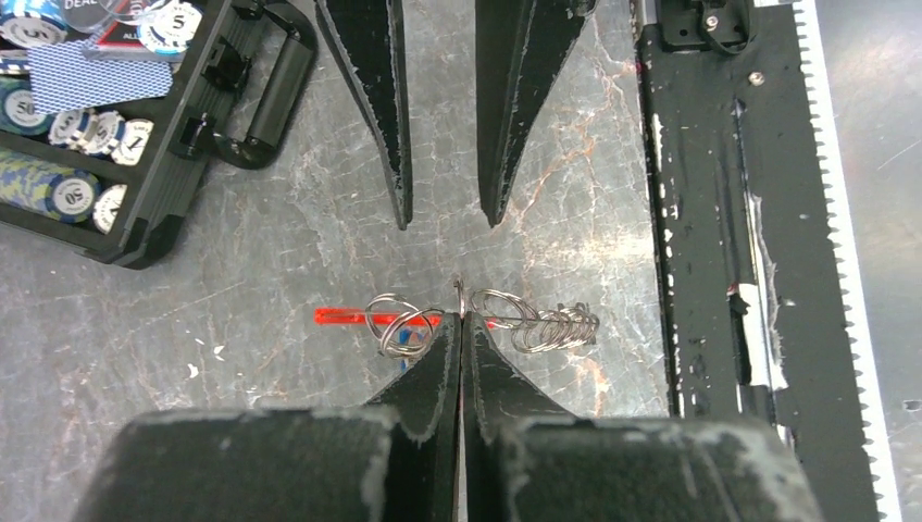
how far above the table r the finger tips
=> The fingertips are 7.6 inches off the table.
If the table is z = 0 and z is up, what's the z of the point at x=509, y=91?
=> Relative to the table, the height of the point at x=509, y=91 is 8.9 inches.
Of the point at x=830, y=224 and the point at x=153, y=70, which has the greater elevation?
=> The one that's higher is the point at x=153, y=70.
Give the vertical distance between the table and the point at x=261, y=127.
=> Measured up from the table, the point at x=261, y=127 is at 0.9 inches.
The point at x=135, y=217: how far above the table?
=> Relative to the table, the height of the point at x=135, y=217 is 2.3 inches.
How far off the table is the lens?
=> The camera is 13.5 inches above the table.
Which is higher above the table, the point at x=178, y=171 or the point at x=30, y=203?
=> Of the point at x=178, y=171 and the point at x=30, y=203, the point at x=30, y=203 is higher.
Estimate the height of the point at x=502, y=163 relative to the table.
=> The point at x=502, y=163 is 8.2 inches above the table.
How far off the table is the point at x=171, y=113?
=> The point at x=171, y=113 is 2.4 inches above the table.
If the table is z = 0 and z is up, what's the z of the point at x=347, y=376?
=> The point at x=347, y=376 is 0.0 inches above the table.
